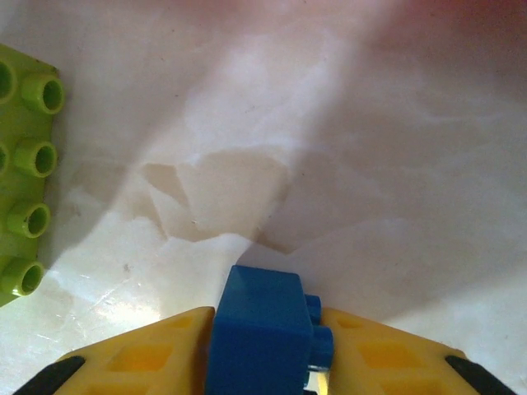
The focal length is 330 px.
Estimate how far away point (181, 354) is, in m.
0.065
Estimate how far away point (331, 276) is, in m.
0.092
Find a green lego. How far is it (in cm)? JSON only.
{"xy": [25, 173], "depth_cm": 7.7}
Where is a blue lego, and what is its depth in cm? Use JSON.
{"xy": [256, 309], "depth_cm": 6.9}
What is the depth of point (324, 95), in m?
0.085
